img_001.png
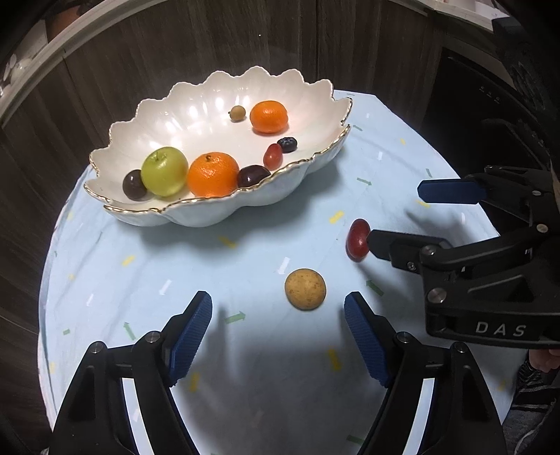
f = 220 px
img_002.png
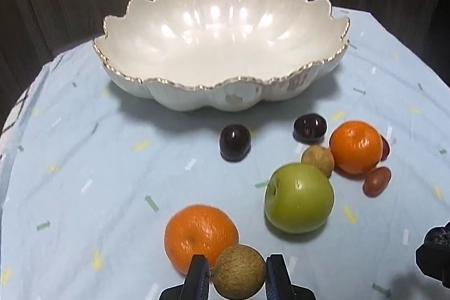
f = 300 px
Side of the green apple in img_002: right.
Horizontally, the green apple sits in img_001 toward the left.
